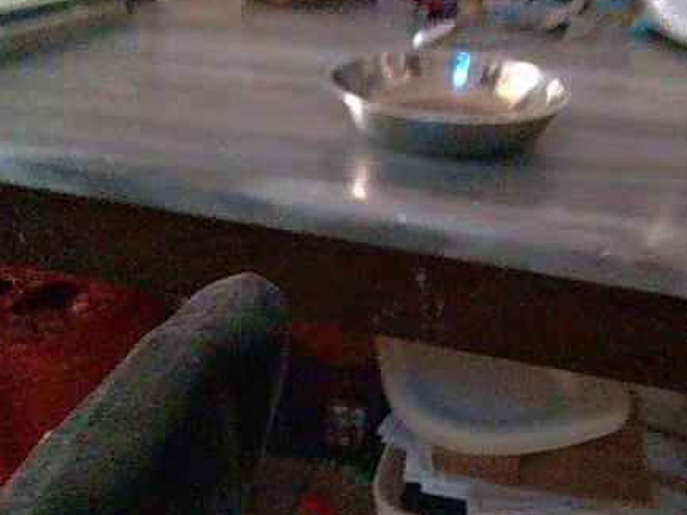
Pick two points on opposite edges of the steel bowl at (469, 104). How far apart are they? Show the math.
Real size ≈ 11.9 cm
Edge pixels: (345, 104), (567, 104)
Size in pixels = 567 - 345 = 222 px
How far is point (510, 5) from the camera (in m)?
0.70
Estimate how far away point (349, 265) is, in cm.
31.0
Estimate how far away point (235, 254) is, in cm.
31.8
